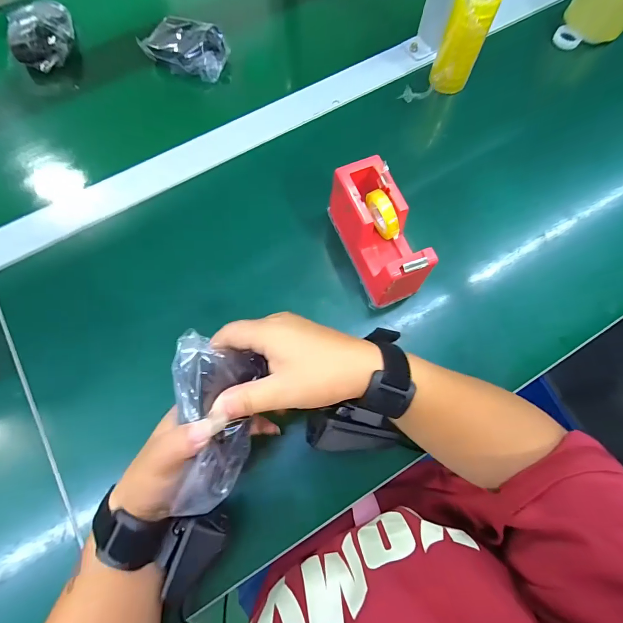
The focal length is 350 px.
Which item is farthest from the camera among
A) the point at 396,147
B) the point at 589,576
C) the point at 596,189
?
the point at 596,189

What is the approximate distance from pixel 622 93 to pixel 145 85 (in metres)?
1.362

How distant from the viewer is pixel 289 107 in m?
0.453

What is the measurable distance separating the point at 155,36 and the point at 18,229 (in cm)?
30.8

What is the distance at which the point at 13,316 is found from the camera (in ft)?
1.262

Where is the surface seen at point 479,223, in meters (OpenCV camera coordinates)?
(0.406, -0.213, 0.841)

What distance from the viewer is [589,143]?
3.687 feet

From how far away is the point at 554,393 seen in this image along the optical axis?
27.49 inches

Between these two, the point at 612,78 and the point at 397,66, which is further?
the point at 612,78

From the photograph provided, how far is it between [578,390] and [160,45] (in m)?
0.872

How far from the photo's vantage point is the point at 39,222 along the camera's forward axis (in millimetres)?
420

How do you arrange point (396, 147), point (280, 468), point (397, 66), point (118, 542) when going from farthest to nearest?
point (396, 147), point (397, 66), point (280, 468), point (118, 542)

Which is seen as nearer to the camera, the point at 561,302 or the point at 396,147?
the point at 396,147

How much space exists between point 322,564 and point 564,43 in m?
0.713

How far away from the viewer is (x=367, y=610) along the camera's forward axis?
0.761 feet

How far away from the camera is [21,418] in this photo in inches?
14.63

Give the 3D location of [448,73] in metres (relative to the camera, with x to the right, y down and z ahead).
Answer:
(0.159, -0.277, 0.405)

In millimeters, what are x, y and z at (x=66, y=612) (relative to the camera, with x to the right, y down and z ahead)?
(-166, 203, 236)

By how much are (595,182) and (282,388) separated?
1.367 metres

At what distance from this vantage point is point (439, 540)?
0.791ft

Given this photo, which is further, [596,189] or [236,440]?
[596,189]

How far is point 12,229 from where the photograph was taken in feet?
1.361

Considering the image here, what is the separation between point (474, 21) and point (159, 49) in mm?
399
